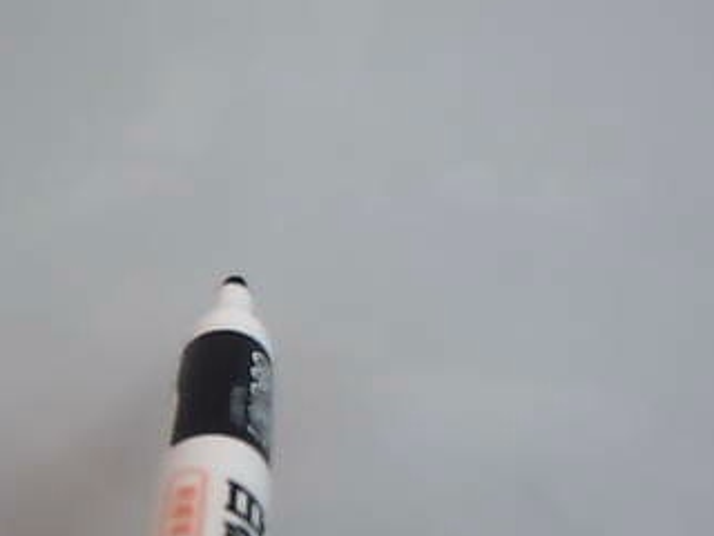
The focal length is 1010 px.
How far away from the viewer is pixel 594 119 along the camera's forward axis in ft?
0.724

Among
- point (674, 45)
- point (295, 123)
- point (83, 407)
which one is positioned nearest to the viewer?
point (674, 45)

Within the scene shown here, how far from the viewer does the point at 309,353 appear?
25.5 cm

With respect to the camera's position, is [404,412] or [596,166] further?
[404,412]

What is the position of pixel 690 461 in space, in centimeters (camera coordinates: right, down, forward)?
(7.2, 4.2, 22.9)

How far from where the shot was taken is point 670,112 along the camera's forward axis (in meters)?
0.216

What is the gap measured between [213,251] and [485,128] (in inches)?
3.02

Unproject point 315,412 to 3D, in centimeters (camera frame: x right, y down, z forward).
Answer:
(-1.1, 3.7, 25.8)

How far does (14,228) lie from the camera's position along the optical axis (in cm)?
27.9

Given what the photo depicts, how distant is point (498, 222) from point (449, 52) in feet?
0.130

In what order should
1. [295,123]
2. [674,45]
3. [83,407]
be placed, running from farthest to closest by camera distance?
[83,407] > [295,123] > [674,45]

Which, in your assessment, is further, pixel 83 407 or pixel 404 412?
pixel 83 407

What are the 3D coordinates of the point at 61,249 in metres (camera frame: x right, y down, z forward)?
(-0.082, -0.005, 0.275)

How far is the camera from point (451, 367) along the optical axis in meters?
0.243

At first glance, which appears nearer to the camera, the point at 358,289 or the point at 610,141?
the point at 610,141

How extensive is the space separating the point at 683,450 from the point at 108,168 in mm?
156

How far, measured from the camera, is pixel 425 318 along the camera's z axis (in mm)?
243

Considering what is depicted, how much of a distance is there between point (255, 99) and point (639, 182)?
9.1 centimetres

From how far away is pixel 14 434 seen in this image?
29.5 centimetres

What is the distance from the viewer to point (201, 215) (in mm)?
257

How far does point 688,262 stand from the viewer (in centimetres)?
22.0

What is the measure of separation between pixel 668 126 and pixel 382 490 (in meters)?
0.110

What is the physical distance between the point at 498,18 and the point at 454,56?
0.012 m
